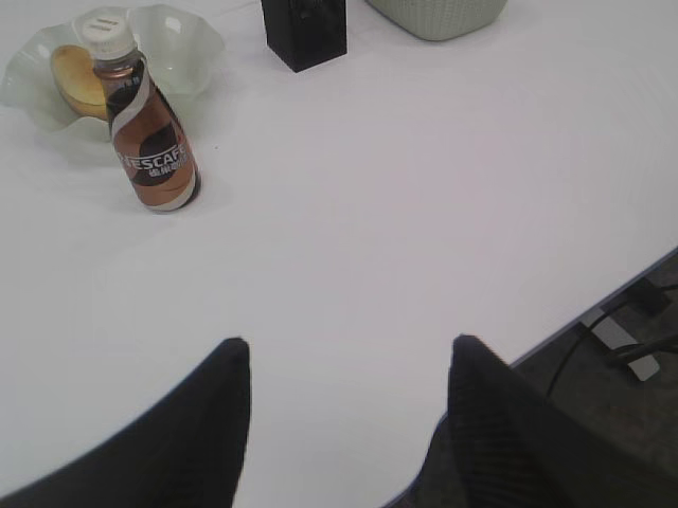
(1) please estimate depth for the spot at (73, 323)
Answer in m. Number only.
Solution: 0.40
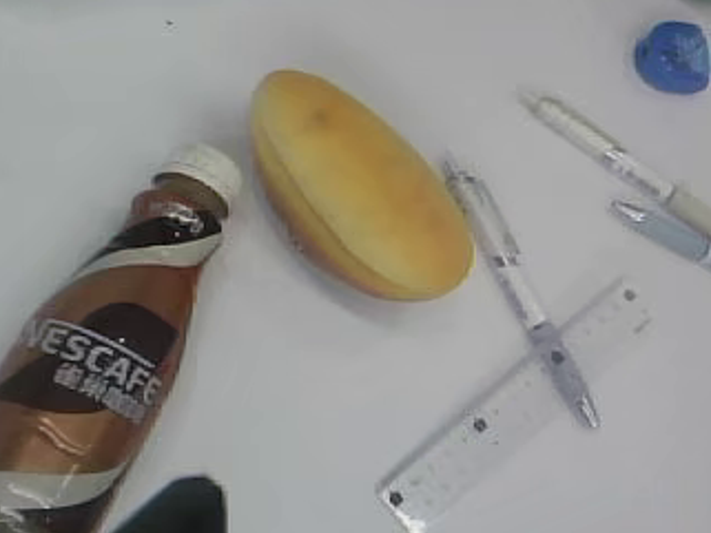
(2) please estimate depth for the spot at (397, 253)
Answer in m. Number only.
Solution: 0.44
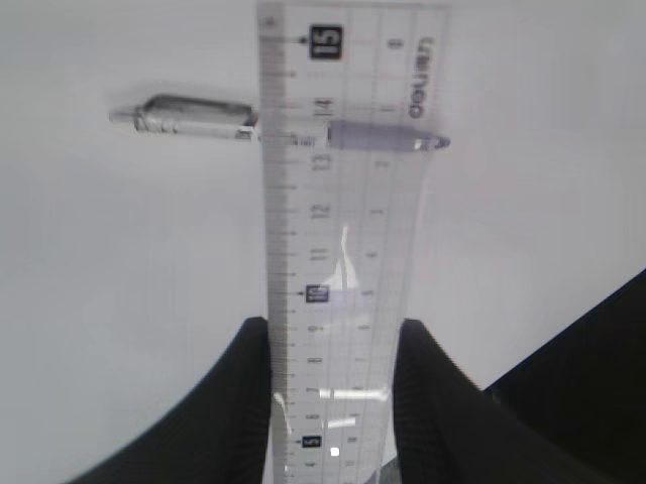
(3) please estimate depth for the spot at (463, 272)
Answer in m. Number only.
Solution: 0.26
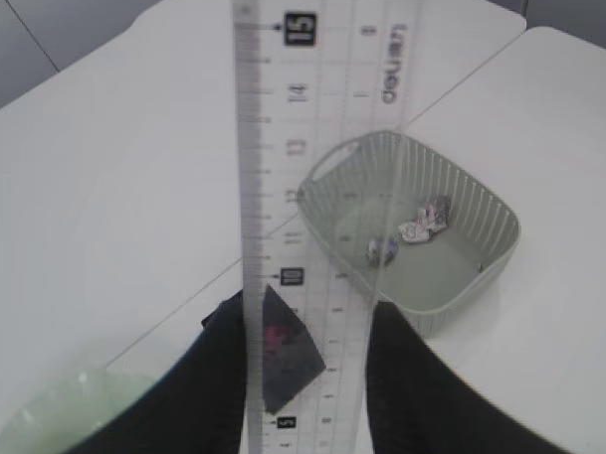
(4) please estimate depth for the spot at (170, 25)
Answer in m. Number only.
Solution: 0.92
